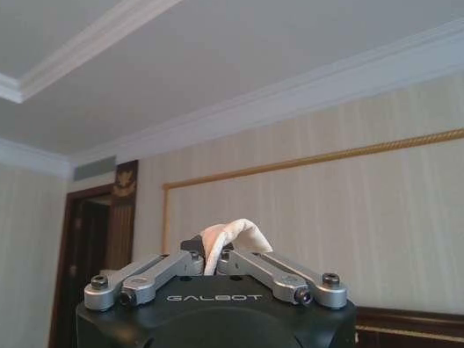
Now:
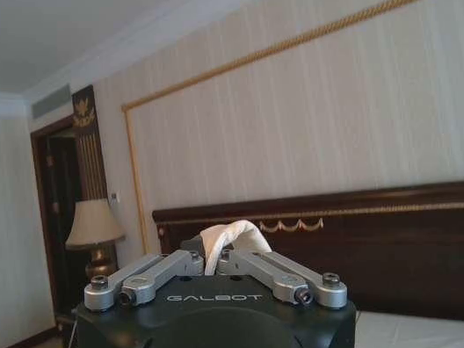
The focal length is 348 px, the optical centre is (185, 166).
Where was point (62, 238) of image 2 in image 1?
[72, 304]
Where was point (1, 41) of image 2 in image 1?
[71, 110]
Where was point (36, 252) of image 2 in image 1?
[42, 314]
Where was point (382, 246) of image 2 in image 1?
out of view
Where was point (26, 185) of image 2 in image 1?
[50, 243]
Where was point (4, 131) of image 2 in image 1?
[44, 187]
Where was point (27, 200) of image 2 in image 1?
[48, 258]
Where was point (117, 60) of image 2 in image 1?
[167, 142]
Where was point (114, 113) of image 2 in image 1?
[155, 190]
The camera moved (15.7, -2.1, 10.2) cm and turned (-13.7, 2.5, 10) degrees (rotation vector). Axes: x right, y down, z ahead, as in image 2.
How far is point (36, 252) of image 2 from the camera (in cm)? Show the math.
Match in image 1: (42, 314)
Lens distortion: small
Without the rotation = (42, 314) rotated by (13.7, -2.5, -10) degrees = (55, 247)
Disparity in x = 55 - 36 = 19 px
Pixels from centre = 55 - 185 = -130 px
Depth = (focal length * move right - pixels from centre * move ahead) / disparity = (348 * 15.7 - (-130) * 10.2) / 19 = (5463.6 - (-1326)) / 19 = 6789.6 / 19 = 357.3 cm
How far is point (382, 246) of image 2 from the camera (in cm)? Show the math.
Match in image 1: out of view, so can't triangulate
Depth ≈ 151.5 cm
